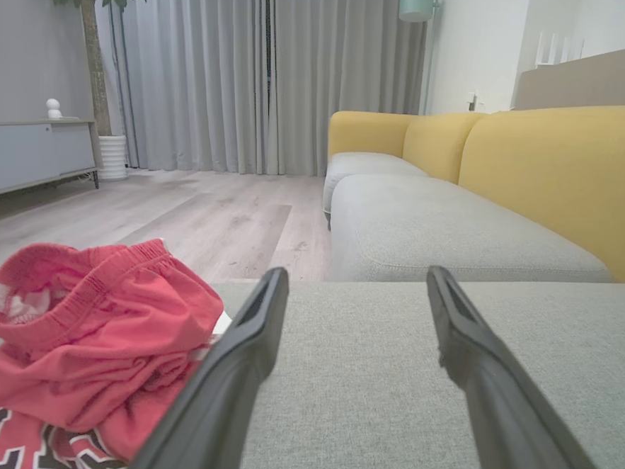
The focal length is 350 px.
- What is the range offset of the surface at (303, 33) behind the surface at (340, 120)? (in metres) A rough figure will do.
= 0.6
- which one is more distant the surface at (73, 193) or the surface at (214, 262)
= surface at (73, 193)
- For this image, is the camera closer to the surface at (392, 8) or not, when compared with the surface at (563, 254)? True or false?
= false
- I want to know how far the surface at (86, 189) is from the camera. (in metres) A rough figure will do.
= 2.8
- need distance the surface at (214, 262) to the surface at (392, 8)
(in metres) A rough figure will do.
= 3.2
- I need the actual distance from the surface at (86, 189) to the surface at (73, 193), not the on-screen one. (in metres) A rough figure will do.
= 0.1
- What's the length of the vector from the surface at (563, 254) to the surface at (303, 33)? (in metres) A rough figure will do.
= 3.5
